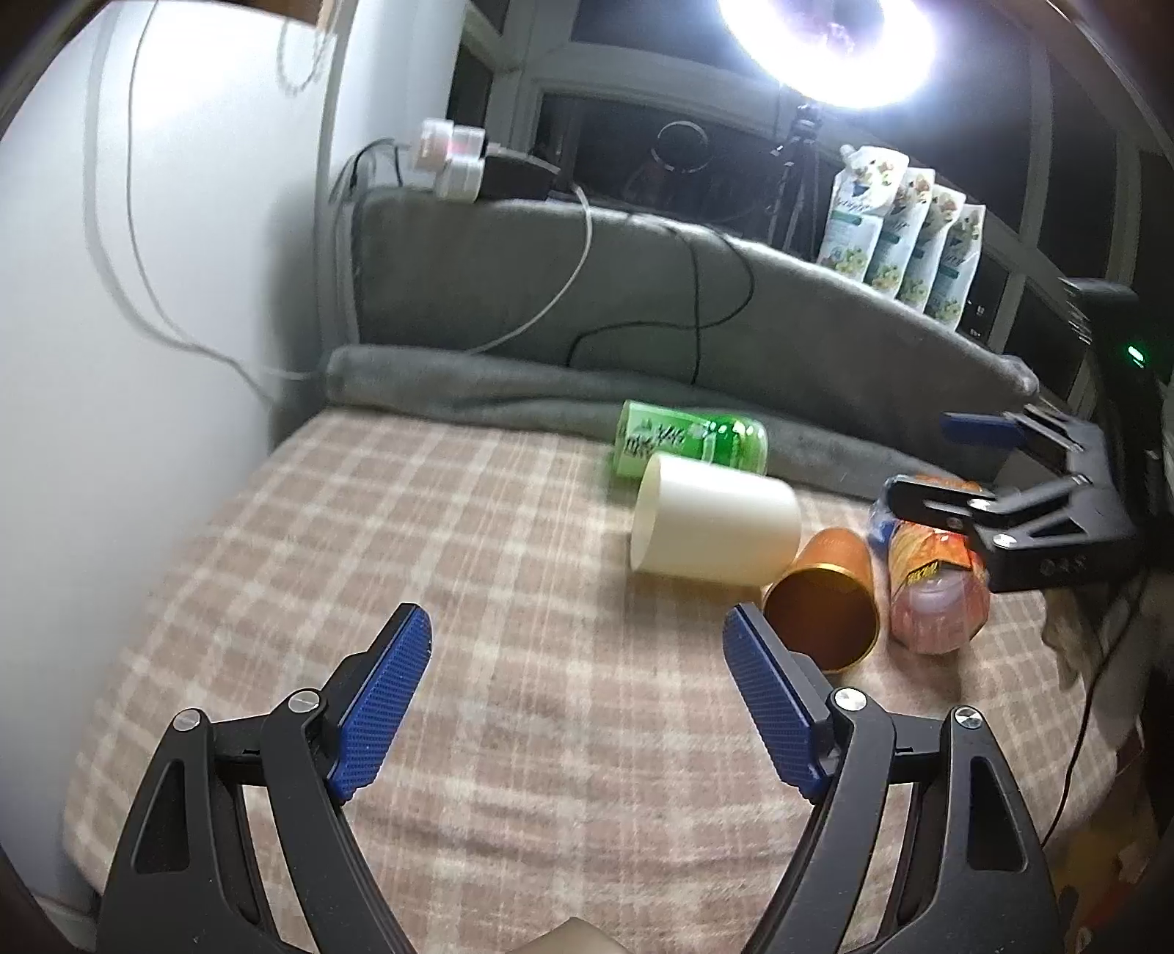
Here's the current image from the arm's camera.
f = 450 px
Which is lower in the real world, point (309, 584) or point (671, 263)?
Point (309, 584)
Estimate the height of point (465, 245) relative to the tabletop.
14.8 cm
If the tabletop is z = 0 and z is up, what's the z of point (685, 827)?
0.0 cm
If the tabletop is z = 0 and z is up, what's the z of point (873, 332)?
15.8 cm
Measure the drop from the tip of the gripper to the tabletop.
9.4 cm
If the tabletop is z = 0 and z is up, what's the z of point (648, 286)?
13.6 cm
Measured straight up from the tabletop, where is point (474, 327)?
7.0 cm
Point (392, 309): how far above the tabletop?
8.0 cm
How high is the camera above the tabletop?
19.8 cm
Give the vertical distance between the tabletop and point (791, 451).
3.2 cm
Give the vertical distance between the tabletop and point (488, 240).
15.4 cm
